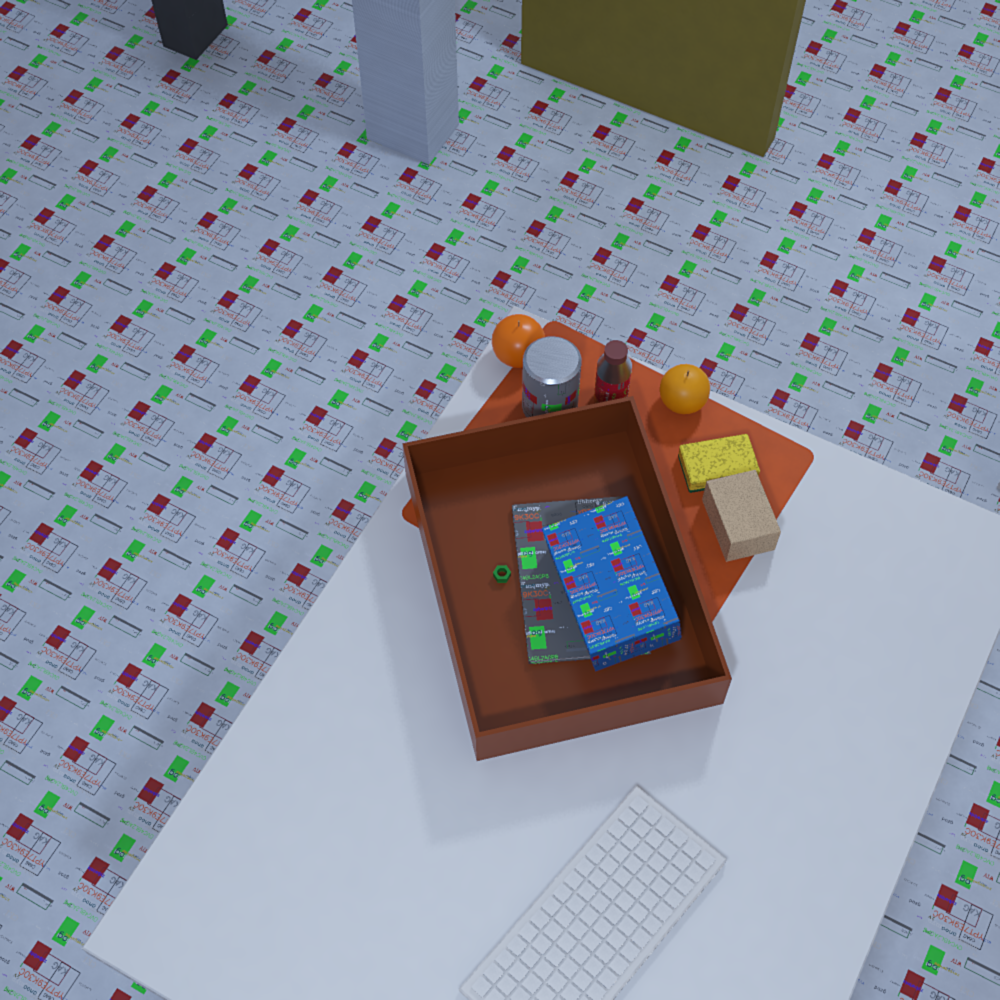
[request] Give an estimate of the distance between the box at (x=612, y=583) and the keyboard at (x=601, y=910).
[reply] 0.37 m
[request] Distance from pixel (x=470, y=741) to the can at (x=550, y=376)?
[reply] 0.46 m
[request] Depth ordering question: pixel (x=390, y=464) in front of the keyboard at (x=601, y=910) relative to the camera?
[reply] no
